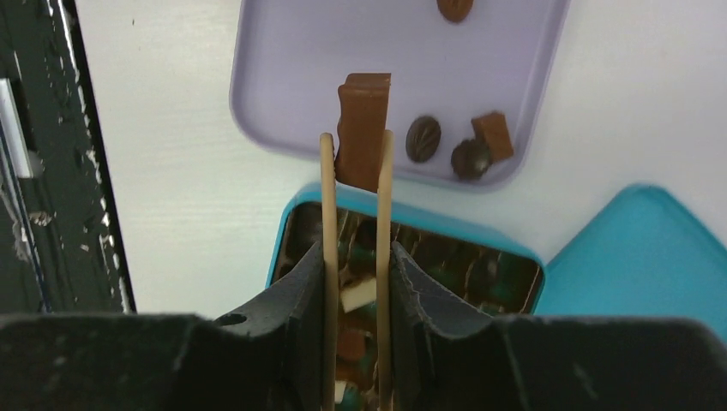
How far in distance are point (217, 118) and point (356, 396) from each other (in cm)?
23.1

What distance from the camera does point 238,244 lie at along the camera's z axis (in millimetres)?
292

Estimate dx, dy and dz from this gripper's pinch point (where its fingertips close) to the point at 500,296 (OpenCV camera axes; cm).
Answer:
(10.1, 4.8, 11.6)

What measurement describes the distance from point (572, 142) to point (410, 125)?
0.424 ft

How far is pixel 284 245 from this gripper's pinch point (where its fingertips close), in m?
0.10

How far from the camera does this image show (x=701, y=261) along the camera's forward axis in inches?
12.21

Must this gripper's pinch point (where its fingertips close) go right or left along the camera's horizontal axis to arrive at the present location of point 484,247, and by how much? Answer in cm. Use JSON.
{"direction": "right", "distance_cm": 8.4}

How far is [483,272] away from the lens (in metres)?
0.27

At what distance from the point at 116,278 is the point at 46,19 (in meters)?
0.19

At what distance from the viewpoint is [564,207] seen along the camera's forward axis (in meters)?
0.30

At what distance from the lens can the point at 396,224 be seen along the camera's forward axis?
0.780 ft

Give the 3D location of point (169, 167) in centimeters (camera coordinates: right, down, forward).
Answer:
(-14.5, -3.0, 27.9)

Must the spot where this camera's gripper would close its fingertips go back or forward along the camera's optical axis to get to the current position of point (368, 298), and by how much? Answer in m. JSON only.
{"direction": "forward", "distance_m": 0.124}

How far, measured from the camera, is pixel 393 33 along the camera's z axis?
10.47 inches

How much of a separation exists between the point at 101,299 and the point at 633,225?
436 mm

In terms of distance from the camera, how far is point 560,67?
0.28 m

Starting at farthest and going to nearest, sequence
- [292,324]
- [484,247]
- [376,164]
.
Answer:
1. [484,247]
2. [376,164]
3. [292,324]

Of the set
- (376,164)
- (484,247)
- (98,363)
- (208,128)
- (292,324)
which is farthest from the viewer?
(208,128)

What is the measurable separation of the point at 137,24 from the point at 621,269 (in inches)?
16.55

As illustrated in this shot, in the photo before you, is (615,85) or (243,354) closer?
(243,354)

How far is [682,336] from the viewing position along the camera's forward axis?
33 mm

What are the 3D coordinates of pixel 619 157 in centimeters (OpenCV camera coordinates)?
(20.5, -3.9, 29.3)

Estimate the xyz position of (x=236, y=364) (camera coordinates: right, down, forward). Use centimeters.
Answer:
(-1.5, 1.9, 4.5)

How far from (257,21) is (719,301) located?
441 mm

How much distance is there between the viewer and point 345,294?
27.1cm

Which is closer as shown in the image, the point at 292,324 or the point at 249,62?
the point at 292,324

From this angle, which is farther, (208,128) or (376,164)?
(208,128)
